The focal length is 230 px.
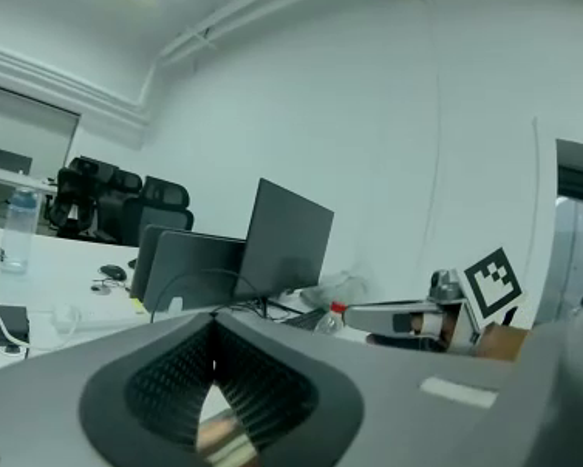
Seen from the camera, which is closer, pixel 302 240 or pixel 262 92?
pixel 302 240

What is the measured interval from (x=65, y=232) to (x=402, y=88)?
3147 millimetres

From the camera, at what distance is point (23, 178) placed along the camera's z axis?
1.390 metres

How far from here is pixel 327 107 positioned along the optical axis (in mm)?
1493

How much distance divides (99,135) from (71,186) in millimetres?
1158

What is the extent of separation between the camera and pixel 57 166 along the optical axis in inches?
77.44

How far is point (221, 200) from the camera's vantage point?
1903 mm

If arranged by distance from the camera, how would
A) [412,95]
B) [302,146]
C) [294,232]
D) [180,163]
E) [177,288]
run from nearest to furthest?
[177,288] < [294,232] < [412,95] < [302,146] < [180,163]

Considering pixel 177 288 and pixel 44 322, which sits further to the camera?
pixel 177 288

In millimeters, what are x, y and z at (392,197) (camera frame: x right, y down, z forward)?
(537, -179, 1264)

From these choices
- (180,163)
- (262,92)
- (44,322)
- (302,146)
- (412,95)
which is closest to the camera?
(44,322)

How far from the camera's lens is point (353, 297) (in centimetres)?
105.9

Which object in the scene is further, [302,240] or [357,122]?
[357,122]

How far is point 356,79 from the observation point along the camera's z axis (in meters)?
1.398

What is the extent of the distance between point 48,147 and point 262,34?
10.040ft

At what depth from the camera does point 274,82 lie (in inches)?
68.75

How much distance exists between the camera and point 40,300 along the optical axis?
352mm

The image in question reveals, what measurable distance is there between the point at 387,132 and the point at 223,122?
1.466 metres

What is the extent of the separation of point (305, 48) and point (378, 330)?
2.079 m

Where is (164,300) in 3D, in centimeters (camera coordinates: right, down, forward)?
(-34.3, 20.4, 58.8)

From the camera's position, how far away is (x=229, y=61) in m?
2.077

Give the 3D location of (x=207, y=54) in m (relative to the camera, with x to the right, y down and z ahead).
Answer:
(-0.919, -2.286, 2.317)

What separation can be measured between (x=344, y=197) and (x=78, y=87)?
3.013 meters
